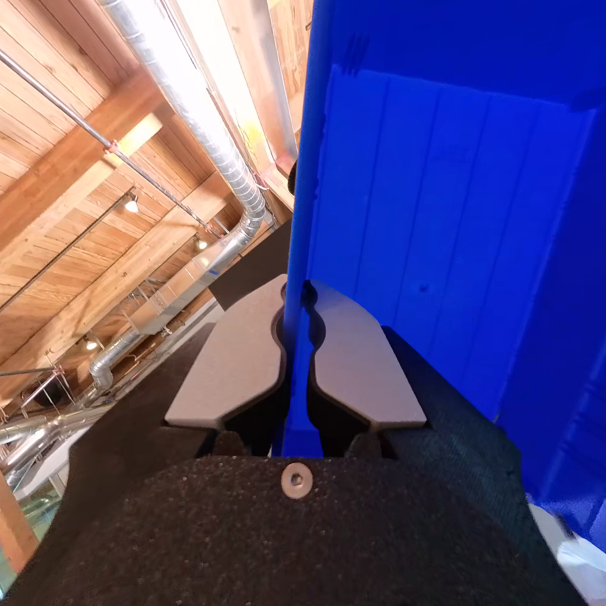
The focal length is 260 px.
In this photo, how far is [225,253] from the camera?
3.34m

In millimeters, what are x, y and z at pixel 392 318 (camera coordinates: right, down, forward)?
(69, 12, 205)

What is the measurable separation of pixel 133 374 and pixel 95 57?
163.43 inches

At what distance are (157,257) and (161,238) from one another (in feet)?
0.82

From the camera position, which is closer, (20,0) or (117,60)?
(20,0)

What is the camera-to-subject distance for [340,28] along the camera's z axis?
0.14 m

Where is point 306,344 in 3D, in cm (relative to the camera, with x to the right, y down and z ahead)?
(0.2, 2.8, 18.2)

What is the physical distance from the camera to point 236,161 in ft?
7.35

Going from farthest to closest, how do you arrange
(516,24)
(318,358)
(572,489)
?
(572,489) > (516,24) > (318,358)

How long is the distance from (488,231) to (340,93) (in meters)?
0.14

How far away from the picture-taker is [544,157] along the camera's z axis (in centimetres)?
17.9

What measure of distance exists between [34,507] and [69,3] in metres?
6.42

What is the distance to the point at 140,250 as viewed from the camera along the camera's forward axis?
3183mm

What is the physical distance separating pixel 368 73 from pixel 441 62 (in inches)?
1.63

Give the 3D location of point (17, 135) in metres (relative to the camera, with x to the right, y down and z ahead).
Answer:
(-2.007, -1.176, 1.806)

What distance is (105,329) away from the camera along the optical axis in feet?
13.36

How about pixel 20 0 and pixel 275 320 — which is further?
pixel 20 0

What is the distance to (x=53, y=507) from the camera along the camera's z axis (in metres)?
4.36

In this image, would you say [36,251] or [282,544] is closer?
[282,544]

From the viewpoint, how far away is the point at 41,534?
411.2 cm

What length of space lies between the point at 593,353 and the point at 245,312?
0.23 m

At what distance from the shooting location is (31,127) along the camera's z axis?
1.82 meters

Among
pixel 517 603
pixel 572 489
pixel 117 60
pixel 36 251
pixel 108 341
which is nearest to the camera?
pixel 517 603
